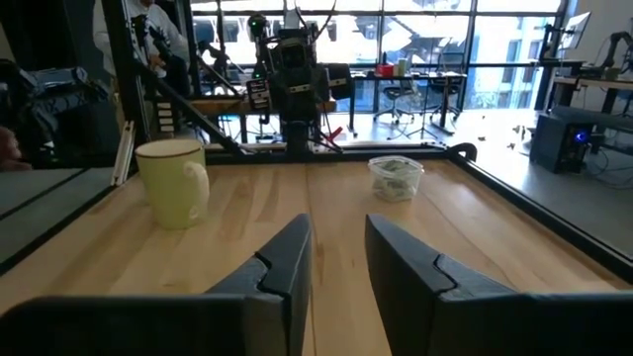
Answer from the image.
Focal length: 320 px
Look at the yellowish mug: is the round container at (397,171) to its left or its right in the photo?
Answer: Right.
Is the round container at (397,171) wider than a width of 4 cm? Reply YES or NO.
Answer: YES.
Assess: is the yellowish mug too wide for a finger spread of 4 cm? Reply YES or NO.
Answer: YES.
